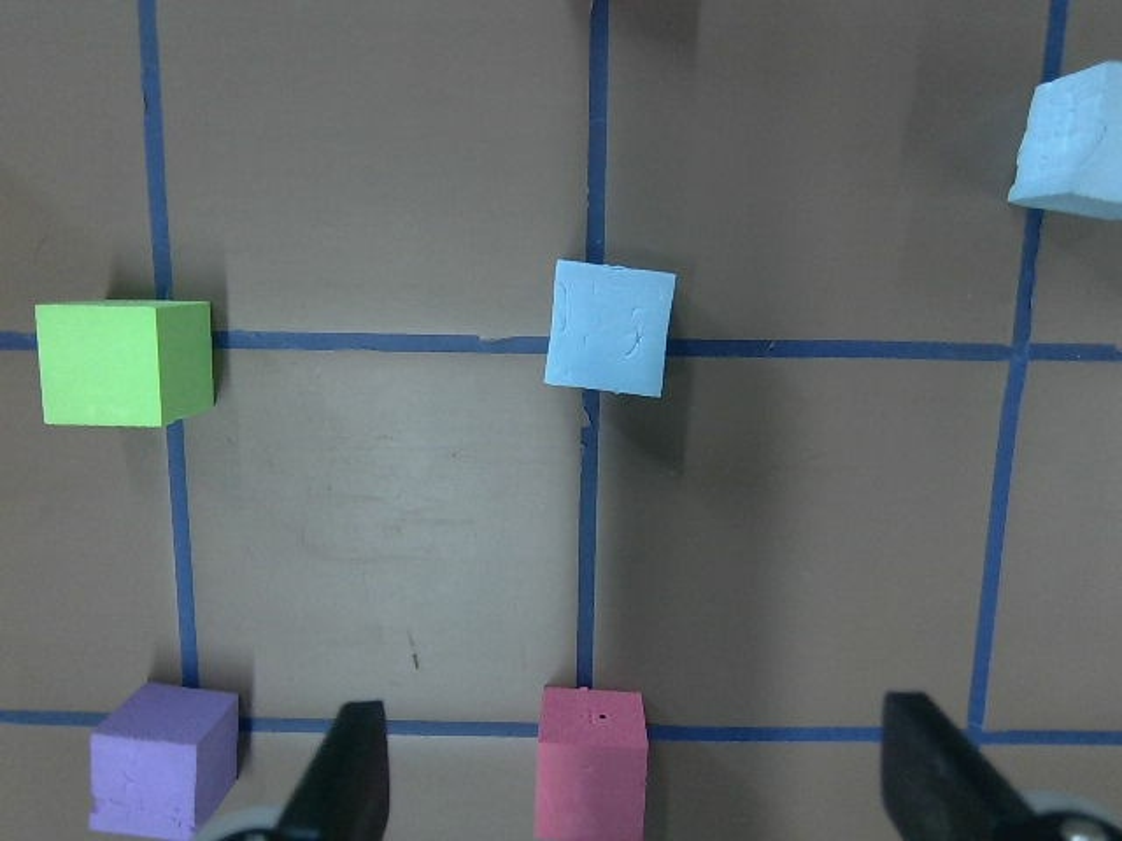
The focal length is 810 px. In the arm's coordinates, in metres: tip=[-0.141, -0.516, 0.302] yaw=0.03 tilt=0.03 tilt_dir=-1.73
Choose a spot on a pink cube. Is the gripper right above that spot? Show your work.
Pink cube: at (589, 798)
Going straight down, the gripper lands at: (593, 449)
Offset right in the picture ≈ -0.006 m
Offset up in the picture ≈ -0.182 m
Picture right, in the arm's axes = (cos(yaw), sin(yaw)) = (cos(0.03), sin(0.03)) = (1.000, 0.030)
Picture up, in the arm's axes = (-sin(yaw), cos(yaw)) = (-0.030, 1.000)
Move = offset right × picture right + offset up × picture up = -0.006 × (1.000, 0.030) + (-0.182) × (-0.030, 1.000) = (-0.001, -0.182) m
Target = tip + move = (-0.141, -0.516) + (-0.001, -0.182) = (-0.142, -0.698) m
Length of the move = √((-0.001)² + (-0.182)²) = 0.182 m
Lined up (within 0.02 m)? 0.182 ≥ 0.02, so no
